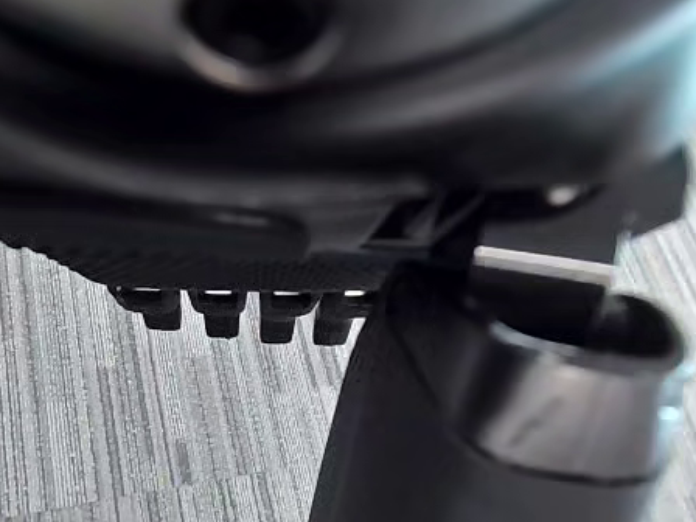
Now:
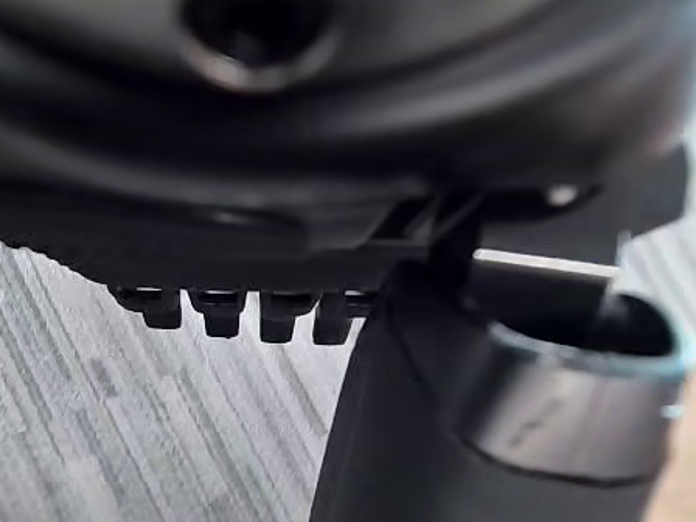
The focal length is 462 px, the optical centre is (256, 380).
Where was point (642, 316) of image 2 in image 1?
on the gripper
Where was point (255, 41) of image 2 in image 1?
on the gripper
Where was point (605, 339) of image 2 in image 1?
on the gripper
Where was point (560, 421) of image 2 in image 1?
moved
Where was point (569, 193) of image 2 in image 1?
on the gripper
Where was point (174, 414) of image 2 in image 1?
[242, 521]
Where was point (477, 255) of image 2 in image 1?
on the gripper
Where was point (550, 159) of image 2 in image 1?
on the gripper
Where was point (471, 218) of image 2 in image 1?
on the gripper
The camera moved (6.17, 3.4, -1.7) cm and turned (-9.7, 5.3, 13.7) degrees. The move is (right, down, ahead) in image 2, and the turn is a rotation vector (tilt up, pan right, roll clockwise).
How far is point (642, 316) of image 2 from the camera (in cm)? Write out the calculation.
Same point in image 1: it moves with the camera, so can't triangulate
Depth ~ 5.3 cm
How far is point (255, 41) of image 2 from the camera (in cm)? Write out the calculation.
Same point in image 1: it moves with the camera, so can't triangulate
Depth ~ 4.2 cm
